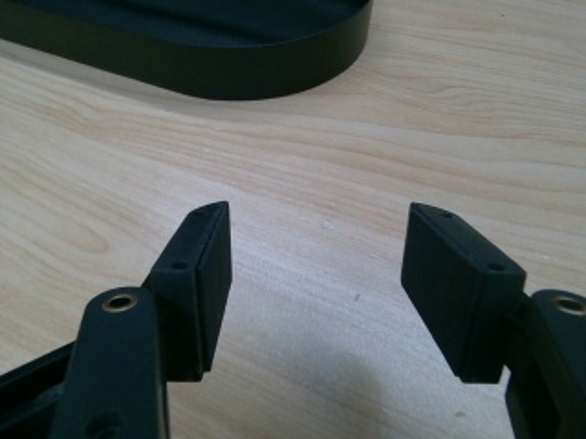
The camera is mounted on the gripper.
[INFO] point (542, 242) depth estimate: 15.5 centimetres
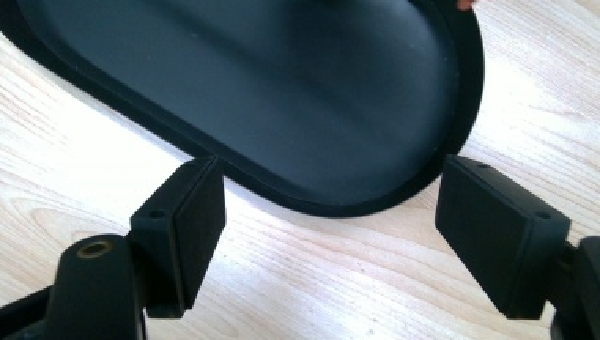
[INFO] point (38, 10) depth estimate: 20.9 centimetres
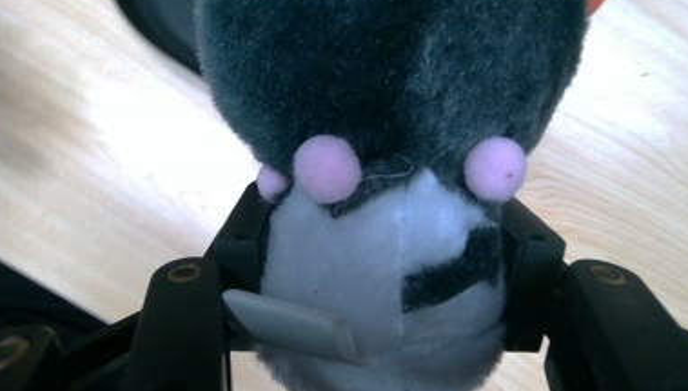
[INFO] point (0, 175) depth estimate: 32.0 centimetres
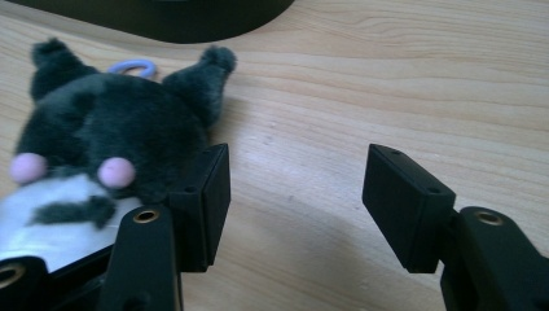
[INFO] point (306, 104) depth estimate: 15.6 centimetres
